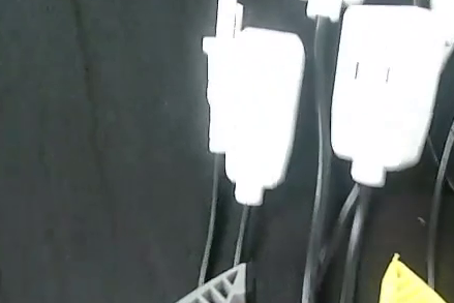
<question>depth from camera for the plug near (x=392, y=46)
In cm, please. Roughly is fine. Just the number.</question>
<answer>15</answer>
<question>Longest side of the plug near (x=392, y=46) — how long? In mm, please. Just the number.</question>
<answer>59</answer>
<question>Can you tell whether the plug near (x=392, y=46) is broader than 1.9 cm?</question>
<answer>Yes.</answer>
